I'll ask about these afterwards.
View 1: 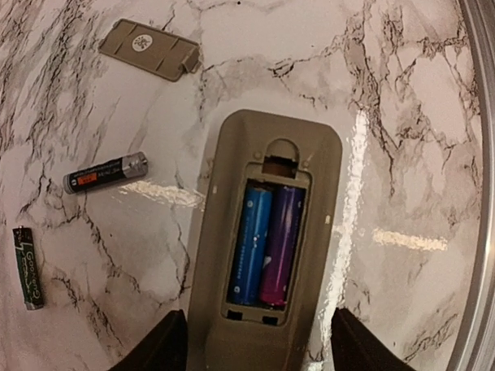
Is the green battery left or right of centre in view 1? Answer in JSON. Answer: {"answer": "left"}
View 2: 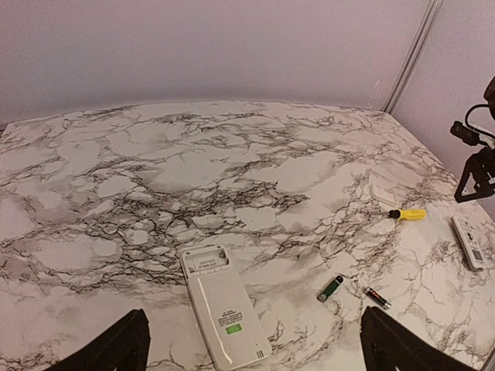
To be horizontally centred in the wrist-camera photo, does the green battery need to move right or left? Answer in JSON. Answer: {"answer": "left"}
